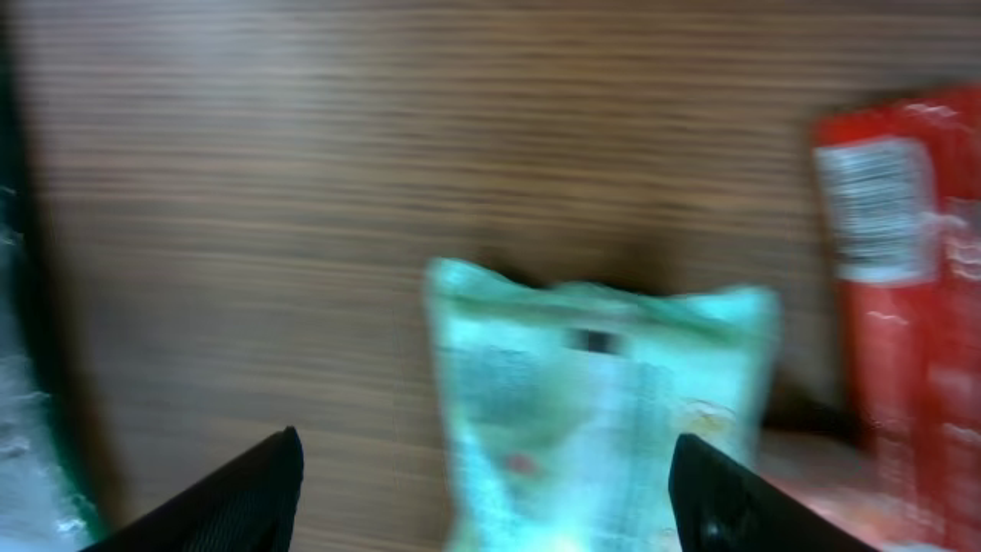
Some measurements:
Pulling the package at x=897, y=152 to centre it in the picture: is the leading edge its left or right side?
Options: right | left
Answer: left
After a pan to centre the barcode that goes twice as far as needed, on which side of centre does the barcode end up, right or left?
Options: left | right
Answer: left
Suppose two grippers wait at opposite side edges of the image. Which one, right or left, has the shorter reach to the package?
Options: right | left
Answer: right
